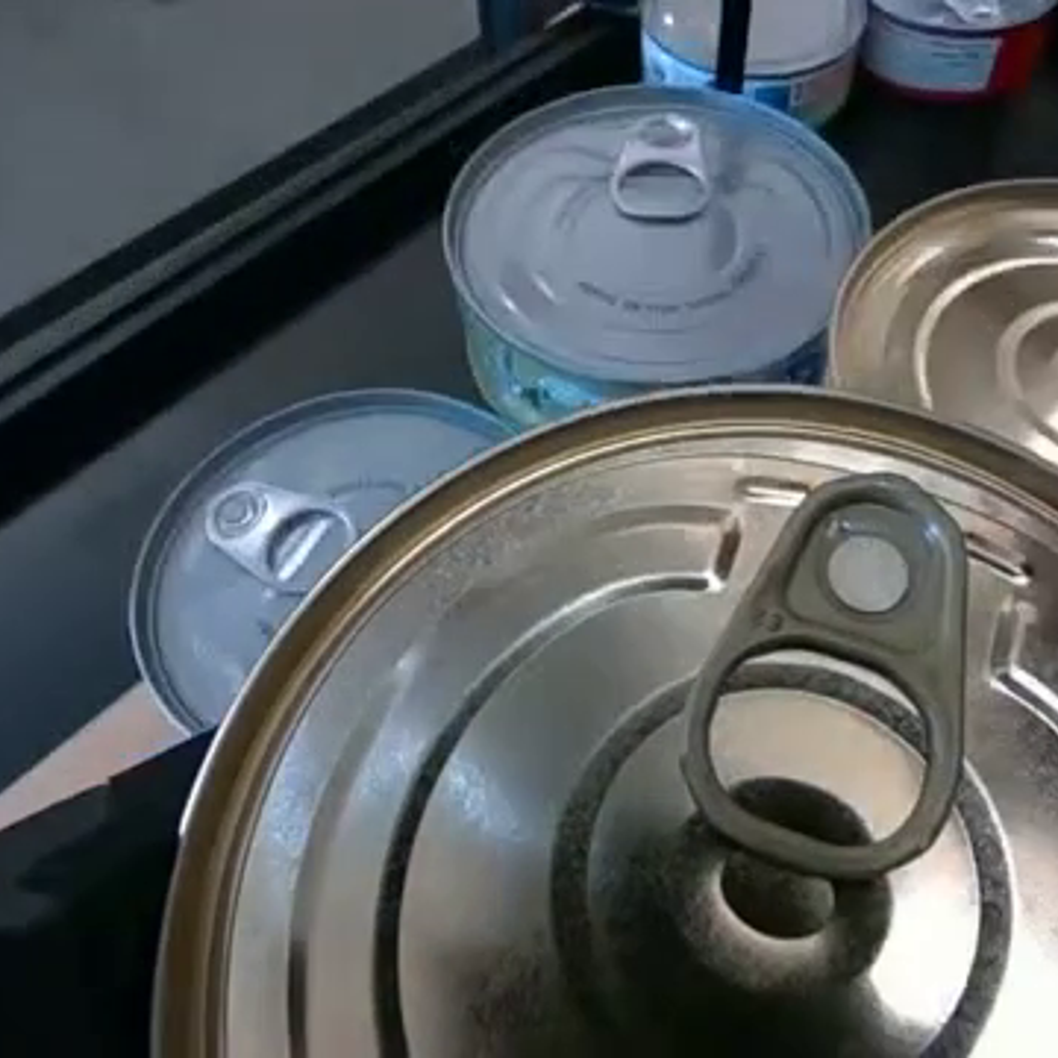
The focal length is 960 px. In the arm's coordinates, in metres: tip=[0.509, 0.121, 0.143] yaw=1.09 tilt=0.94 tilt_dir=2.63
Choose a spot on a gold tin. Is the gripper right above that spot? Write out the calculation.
Gold tin: at (786, 739)
Where the gripper would land: (734, 703)
Offset right in the image ~ 0.002 m
Offset up in the image ~ -0.014 m
Image right, in the arm's axes = (cos(yaw), sin(yaw)) = (cos(1.09), sin(1.09)) = (0.462, 0.887)
Image up, in the arm's axes = (-sin(yaw), cos(yaw)) = (-0.887, 0.462)
Move = offset right * image right + offset up * image up = 0.002 * (0.462, 0.887) + (-0.014) * (-0.887, 0.462) = (0.013, -0.005) m
Target = tip + move = (0.509, 0.121) + (0.013, -0.005) = (0.522, 0.116) m
Length of the move = sqrt(0.013**2 + (-0.005)**2) = 0.014 m
Lined up (within 0.02 m)? 0.014 < 0.02, so yes
